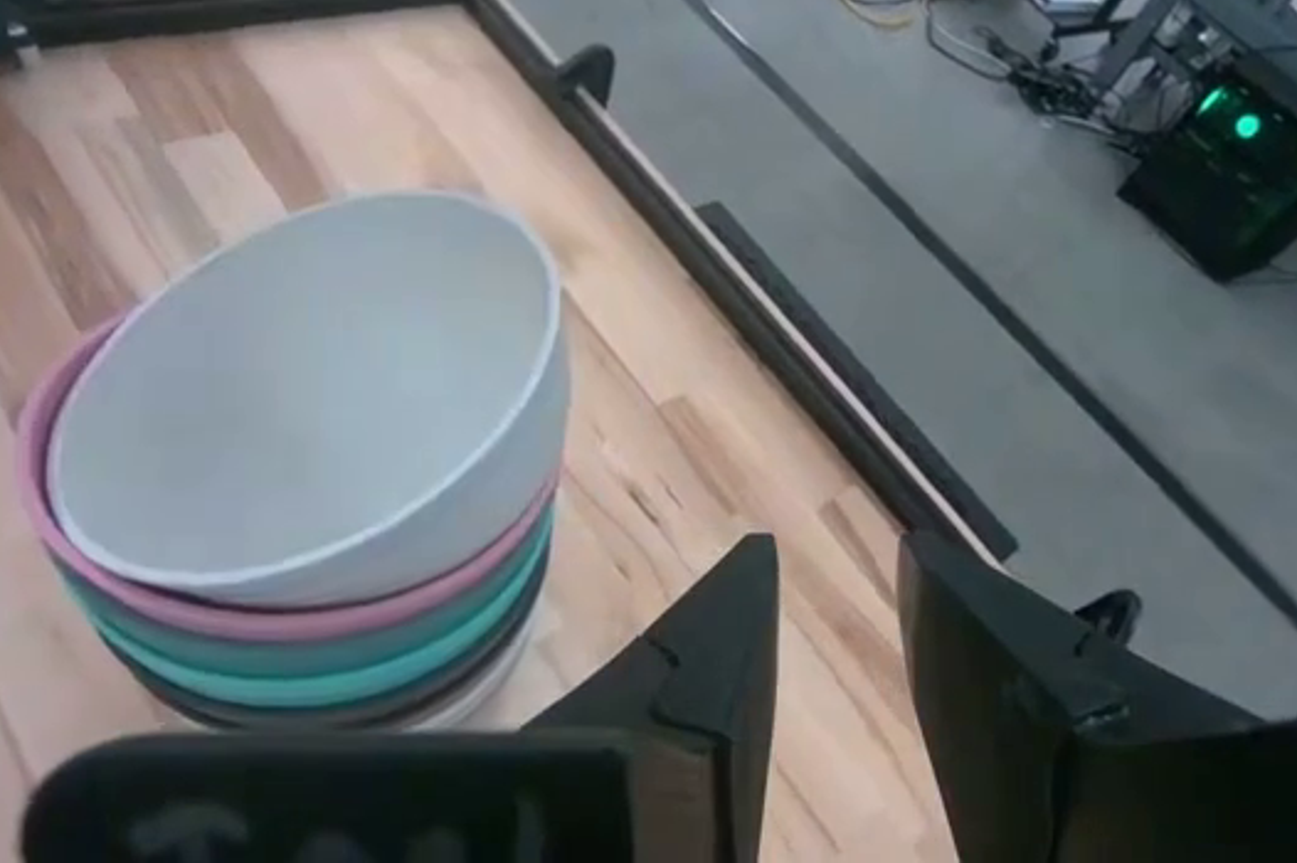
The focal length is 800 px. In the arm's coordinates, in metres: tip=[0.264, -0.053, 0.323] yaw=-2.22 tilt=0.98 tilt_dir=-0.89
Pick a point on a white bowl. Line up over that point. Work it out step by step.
White bowl: at (314, 398)
Going straight down, the gripper lands at: (541, 832)
Offset right in the picture: about -0.117 m
Offset up in the picture: about 0.117 m
Picture right, in the arm's axes = (cos(yaw), sin(yaw)) = (cos(-2.22), sin(-2.22)) = (-0.605, -0.797)
Picture up, in the arm's axes = (-sin(yaw), cos(yaw)) = (0.797, -0.605)
Move = offset right * picture right + offset up * picture up = -0.117 * (-0.605, -0.797) + 0.117 * (0.797, -0.605) = (0.164, 0.022) m
Target = tip + move = (0.264, -0.053) + (0.164, 0.022) = (0.428, -0.031) m
Distance to move = sqrt(0.164^2 + 0.022^2) = 0.165 m
Lined up already (within 0.02 m)? 0.165 >= 0.02, so no
